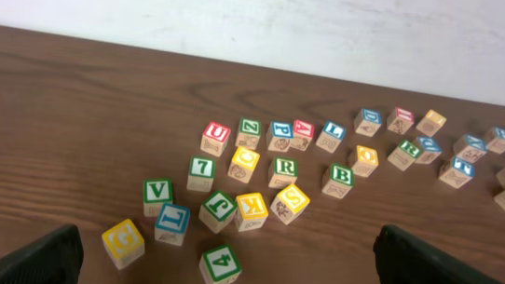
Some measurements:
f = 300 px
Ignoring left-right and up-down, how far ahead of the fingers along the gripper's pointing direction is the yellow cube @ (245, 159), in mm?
Looks like 258 mm.

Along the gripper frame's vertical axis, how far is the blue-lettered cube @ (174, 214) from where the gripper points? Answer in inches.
In the end effector's frame, the vertical correction needed to align with the blue-lettered cube @ (174, 214) is 5.5 in down.

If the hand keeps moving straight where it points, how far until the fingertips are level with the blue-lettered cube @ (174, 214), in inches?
Around 6.9 in forward.

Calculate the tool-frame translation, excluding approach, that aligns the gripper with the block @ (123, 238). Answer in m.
To line the gripper up with the block @ (123, 238) in its own frame, it should move 0.097 m to the left and 0.144 m down.

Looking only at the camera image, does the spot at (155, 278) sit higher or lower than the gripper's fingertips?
In the camera image, the spot at (155, 278) appears lower than the gripper's fingertips.

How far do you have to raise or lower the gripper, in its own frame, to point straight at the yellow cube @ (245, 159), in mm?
In the gripper's frame, the vertical correction needed to align with the yellow cube @ (245, 159) is 123 mm down.

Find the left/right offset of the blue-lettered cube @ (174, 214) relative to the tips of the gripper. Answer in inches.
2.1 in to the left to line up with the blue-lettered cube @ (174, 214).

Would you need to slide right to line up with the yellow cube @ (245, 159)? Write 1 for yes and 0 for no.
1

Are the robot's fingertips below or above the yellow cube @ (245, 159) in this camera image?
The robot's fingertips appear below the yellow cube @ (245, 159) in the camera image.

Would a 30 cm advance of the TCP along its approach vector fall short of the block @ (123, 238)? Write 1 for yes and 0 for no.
0

